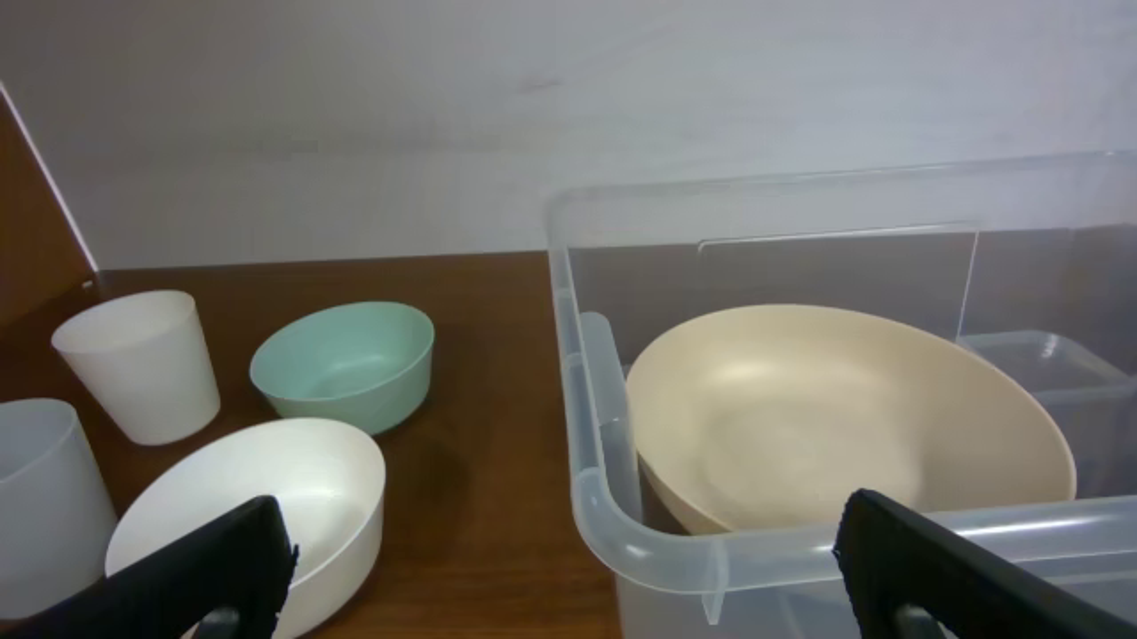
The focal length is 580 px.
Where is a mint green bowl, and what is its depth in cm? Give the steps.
Pixel: (341, 366)
Edges: (262, 344), (429, 377)
Span in the image = sqrt((429 - 262)^2 + (377 - 344)^2) = 170 px
Actual span ≈ 11.7 cm
Distance from the camera = focal length * actual span / span in the image = 580 * 11.7 / 170 = 39.9 cm
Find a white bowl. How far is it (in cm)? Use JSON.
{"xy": [297, 460], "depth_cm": 31.5}
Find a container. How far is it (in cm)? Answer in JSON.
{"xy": [981, 247], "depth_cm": 38.7}
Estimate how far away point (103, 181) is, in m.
0.60
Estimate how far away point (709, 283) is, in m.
0.39
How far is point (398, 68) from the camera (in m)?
0.55
